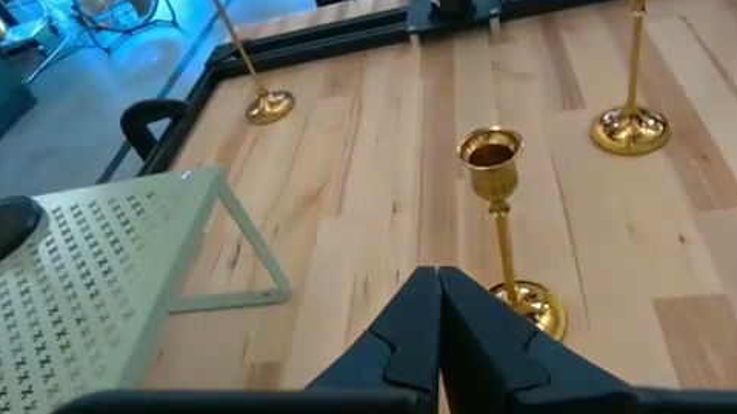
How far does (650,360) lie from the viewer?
0.31 meters

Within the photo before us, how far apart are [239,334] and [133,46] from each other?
3795 millimetres

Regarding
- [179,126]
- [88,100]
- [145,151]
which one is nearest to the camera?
[179,126]

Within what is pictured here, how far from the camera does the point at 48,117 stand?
10.381ft

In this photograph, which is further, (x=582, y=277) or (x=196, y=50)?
(x=196, y=50)

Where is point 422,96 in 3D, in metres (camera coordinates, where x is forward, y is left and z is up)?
(0.611, -0.067, 0.136)

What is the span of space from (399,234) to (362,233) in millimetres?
37

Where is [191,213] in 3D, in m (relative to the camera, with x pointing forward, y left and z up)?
(0.335, 0.116, -0.004)

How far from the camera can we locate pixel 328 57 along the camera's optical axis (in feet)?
2.50

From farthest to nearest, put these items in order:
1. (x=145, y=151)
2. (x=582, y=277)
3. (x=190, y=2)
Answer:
1. (x=190, y=2)
2. (x=145, y=151)
3. (x=582, y=277)

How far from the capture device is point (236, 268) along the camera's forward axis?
49.2cm

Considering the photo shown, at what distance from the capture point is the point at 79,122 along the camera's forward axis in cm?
296.8

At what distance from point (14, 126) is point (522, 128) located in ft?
11.93

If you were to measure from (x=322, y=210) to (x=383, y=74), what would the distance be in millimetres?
252

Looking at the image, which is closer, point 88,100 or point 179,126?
point 179,126

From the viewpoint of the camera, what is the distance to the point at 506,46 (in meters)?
0.64

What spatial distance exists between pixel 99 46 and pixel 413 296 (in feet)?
14.39

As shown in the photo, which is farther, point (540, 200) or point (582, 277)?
point (540, 200)

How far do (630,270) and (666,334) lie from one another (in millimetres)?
57

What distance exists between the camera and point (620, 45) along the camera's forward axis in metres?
0.57

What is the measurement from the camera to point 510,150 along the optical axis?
260mm

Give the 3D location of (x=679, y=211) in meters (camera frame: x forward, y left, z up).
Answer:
(0.385, -0.249, -0.004)

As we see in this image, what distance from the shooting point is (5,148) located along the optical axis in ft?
9.82
